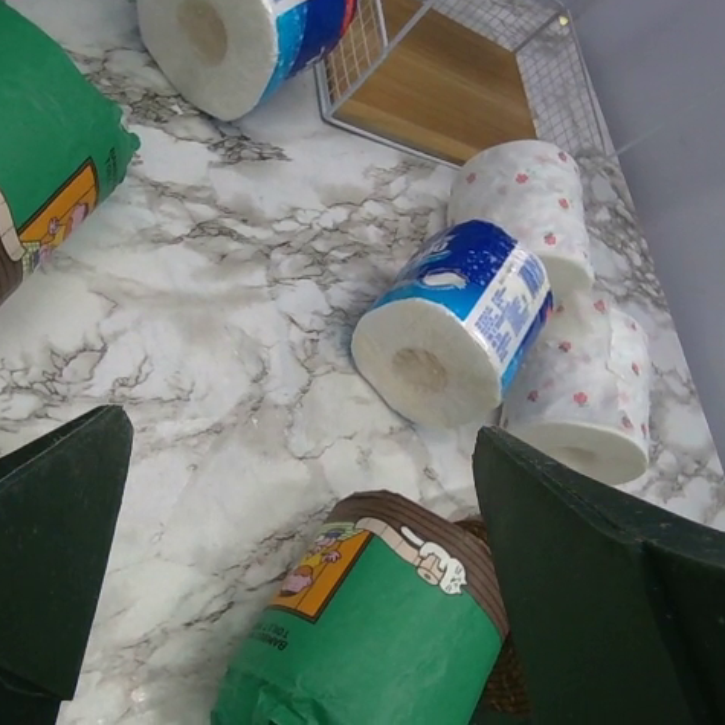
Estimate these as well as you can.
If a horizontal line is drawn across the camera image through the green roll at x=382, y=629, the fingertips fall above it.
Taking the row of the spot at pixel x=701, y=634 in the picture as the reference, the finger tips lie above it.
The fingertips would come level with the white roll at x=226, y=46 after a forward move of 314 millimeters.
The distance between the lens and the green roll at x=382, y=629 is 274 millimeters.
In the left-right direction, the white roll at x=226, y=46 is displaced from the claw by 52 millimeters left.
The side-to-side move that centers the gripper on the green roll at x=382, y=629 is 35 millimeters right.
